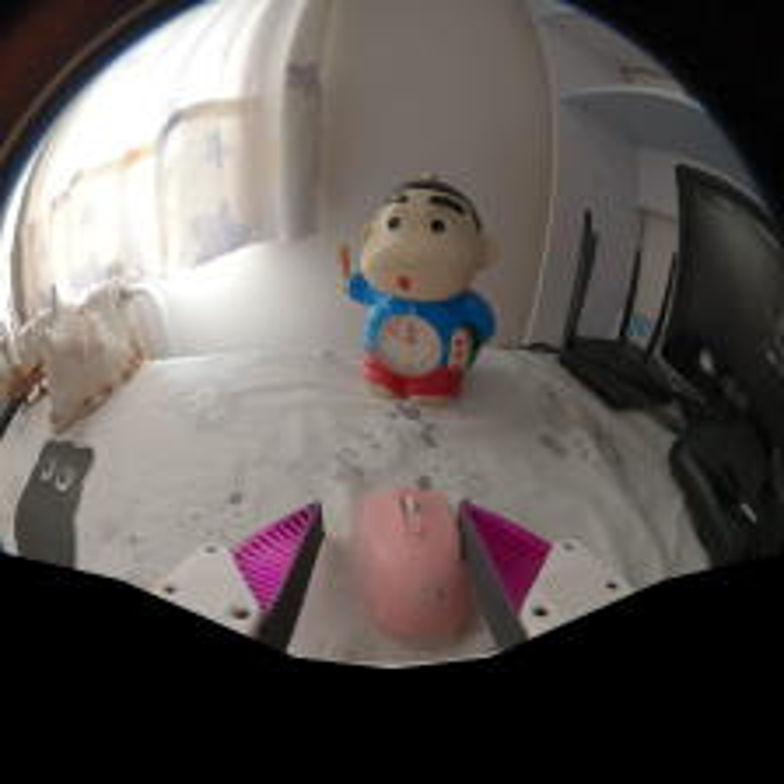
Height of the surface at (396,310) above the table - 97 millimetres
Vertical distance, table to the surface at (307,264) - 67 millimetres
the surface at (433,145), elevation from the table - 324 millimetres
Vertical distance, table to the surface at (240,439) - 0 millimetres
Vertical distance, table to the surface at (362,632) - 0 millimetres
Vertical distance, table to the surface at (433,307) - 105 millimetres
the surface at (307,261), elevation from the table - 73 millimetres
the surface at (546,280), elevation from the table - 75 millimetres
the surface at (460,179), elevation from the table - 256 millimetres
